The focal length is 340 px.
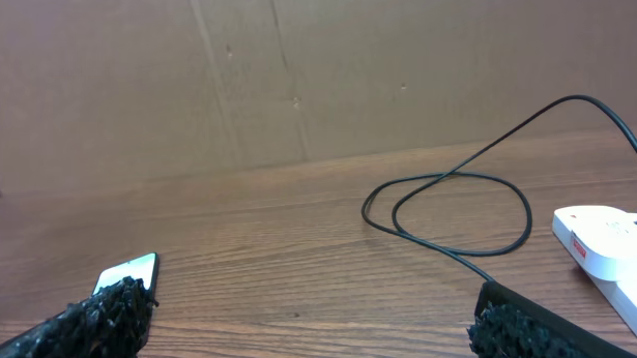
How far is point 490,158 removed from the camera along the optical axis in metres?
0.518

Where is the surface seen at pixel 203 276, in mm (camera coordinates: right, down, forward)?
(-140, 119, 407)

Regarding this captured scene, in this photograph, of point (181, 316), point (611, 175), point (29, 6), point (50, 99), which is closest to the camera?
point (181, 316)

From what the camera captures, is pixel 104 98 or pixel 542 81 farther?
pixel 104 98

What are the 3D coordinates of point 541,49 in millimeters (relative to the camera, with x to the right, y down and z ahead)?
(341, -199, 510)

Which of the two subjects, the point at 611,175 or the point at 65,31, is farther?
the point at 65,31

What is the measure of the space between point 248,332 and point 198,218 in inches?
10.49

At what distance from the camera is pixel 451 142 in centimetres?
59.6

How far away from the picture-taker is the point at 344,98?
1.958 feet

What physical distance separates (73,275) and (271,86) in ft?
1.400

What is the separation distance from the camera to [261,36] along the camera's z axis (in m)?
0.575

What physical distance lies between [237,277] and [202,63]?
415 millimetres

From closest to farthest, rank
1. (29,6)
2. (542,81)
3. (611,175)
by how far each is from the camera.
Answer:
(611,175) < (542,81) < (29,6)

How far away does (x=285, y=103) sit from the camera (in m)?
0.620

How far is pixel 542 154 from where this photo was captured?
498 millimetres

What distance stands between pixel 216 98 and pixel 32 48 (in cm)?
40.0

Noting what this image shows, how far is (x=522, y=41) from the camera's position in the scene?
510mm

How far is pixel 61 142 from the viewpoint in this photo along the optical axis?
0.754 m

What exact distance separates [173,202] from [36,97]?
420mm

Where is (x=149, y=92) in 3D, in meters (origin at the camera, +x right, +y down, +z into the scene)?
(-0.337, -0.172, 0.659)

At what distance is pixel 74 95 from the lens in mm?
693

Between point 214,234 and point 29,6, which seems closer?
point 214,234

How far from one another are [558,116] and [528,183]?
19.3cm
